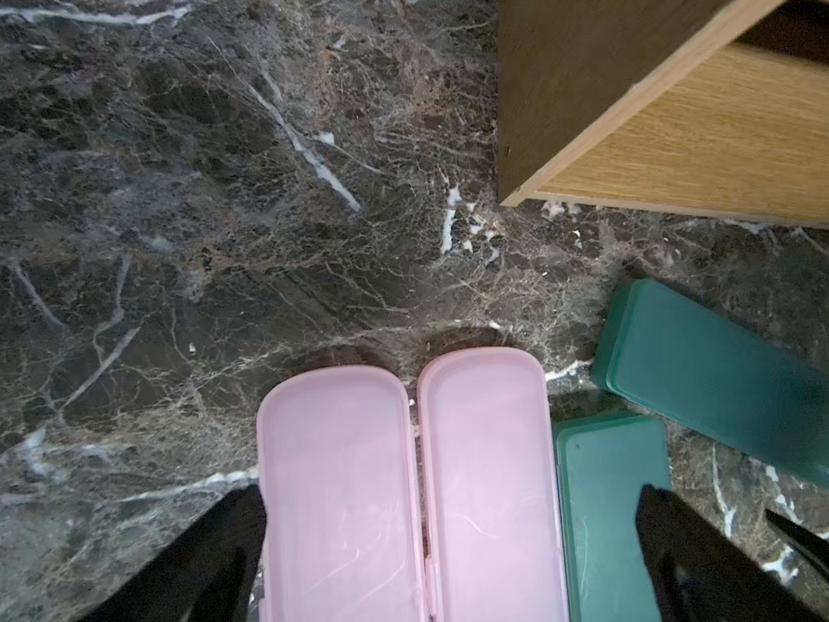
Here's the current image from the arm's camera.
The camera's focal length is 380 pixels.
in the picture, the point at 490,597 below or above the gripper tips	below
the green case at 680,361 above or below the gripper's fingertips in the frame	above
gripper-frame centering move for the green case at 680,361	right by 5.4 in and down by 2.0 in
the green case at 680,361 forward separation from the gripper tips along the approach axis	5.0 in
